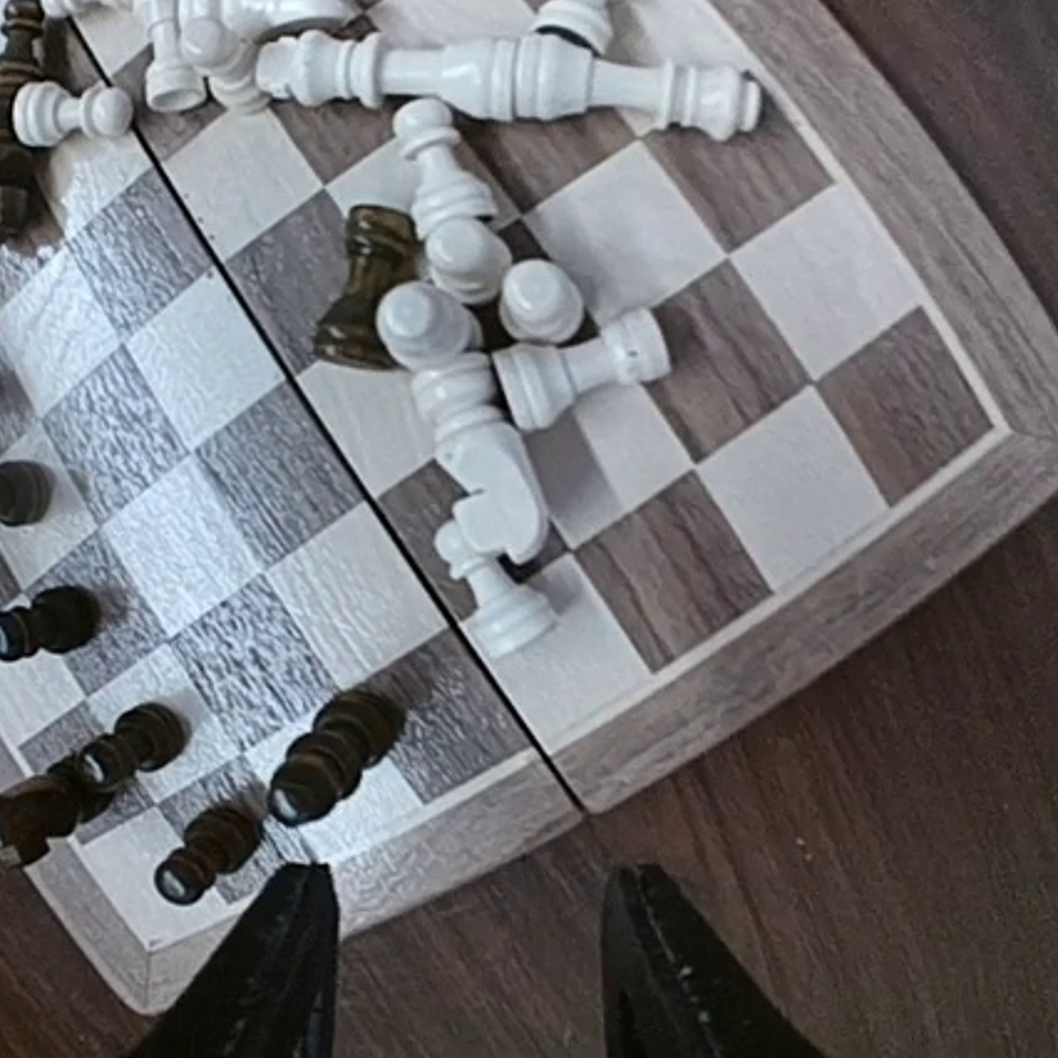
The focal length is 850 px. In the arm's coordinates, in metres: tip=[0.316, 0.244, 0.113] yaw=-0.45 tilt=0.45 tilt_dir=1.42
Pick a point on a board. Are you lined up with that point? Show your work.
Board: pixel (875, 403)
Where the gripper would land: (519, 728)
Offset right in the image ≈ 0.074 m
Offset up in the image ≈ 0.066 m
Image right, in the arm's axes = (cos(yaw), sin(yaw)) = (cos(-0.45), sin(-0.45)) = (0.900, -0.435)
Image up, in the arm's axes = (-sin(yaw), cos(yaw)) = (0.435, 0.900)
Move = offset right × image right + offset up × image up = 0.074 × (0.900, -0.435) + 0.066 × (0.435, 0.900) = (0.095, 0.027) m
New position = tip + move = (0.316, 0.244) + (0.095, 0.027) = (0.411, 0.271) m
Distance to move = √(0.095² + 0.027²) = 0.099 m
Lined up (within 0.02 m)? 0.099 ≥ 0.02, so no
